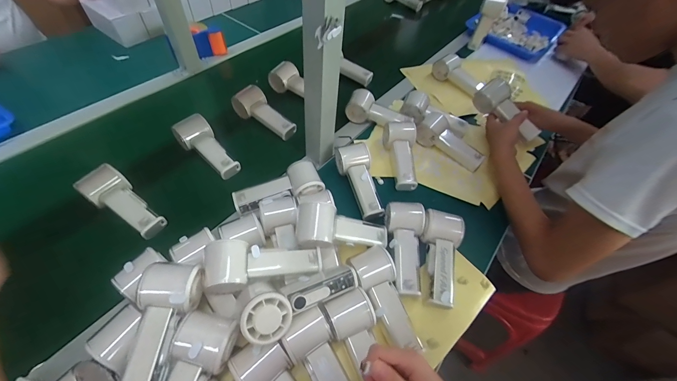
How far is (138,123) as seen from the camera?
73.2 centimetres

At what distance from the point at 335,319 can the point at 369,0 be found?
1209mm

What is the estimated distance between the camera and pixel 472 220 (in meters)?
0.555

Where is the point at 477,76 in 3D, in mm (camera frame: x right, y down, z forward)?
(443, -364, 907)

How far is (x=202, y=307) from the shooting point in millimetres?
382

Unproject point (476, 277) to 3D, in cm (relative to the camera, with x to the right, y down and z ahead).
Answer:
(22.7, 14.2, 46.6)

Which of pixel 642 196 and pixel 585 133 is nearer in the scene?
pixel 642 196

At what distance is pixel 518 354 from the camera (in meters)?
1.158

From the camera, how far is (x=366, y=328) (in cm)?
37.2

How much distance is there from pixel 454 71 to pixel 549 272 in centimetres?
55.0

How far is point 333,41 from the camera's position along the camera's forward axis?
0.378m

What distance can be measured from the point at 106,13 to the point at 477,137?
0.967 metres

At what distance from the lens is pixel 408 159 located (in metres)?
0.554

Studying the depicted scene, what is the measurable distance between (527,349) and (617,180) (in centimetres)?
109.5

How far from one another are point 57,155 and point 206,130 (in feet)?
1.159

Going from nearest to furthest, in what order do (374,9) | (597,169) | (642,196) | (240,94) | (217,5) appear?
(642,196), (597,169), (240,94), (217,5), (374,9)

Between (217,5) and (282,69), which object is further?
(217,5)

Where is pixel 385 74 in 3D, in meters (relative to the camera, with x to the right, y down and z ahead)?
(0.223, -0.554, 1.357)

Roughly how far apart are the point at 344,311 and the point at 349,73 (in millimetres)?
593

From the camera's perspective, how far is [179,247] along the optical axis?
0.396 meters

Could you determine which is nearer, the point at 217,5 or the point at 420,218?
the point at 420,218

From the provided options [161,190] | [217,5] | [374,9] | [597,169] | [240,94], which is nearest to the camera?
[597,169]

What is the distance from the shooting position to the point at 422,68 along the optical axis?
0.810m
